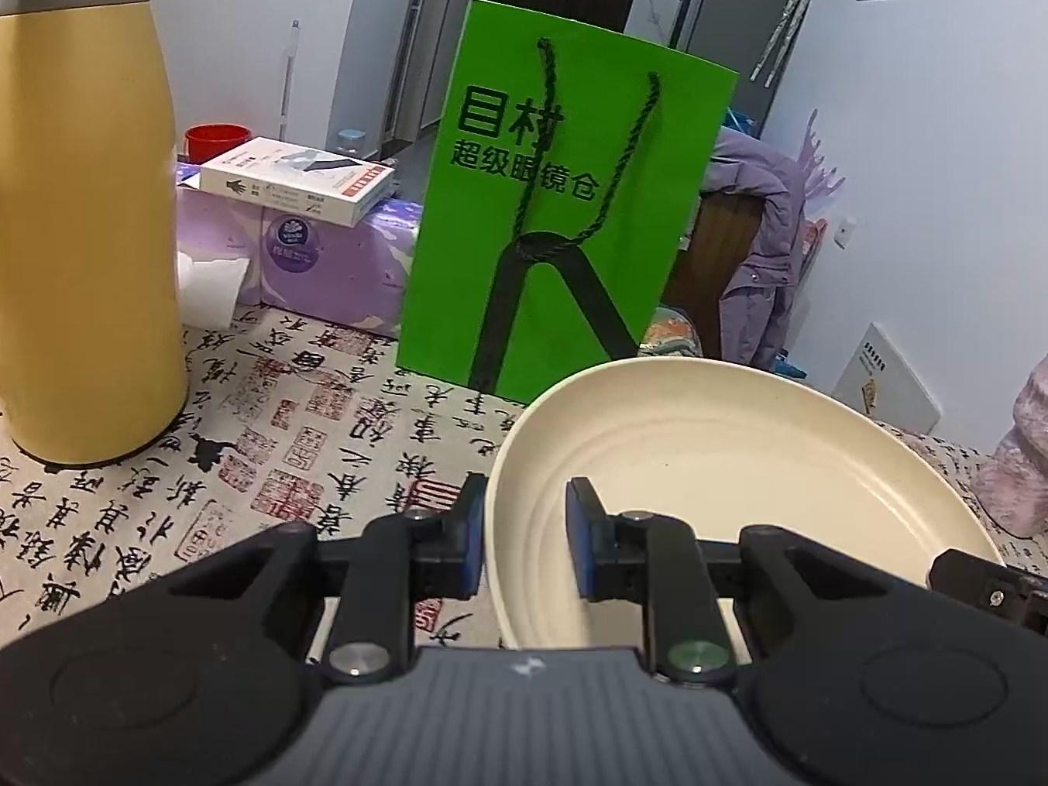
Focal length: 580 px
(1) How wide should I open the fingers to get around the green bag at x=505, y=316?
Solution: 7 inches
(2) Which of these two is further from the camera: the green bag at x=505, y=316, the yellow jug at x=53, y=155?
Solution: the green bag
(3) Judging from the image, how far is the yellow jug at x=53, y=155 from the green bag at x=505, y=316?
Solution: 12 inches
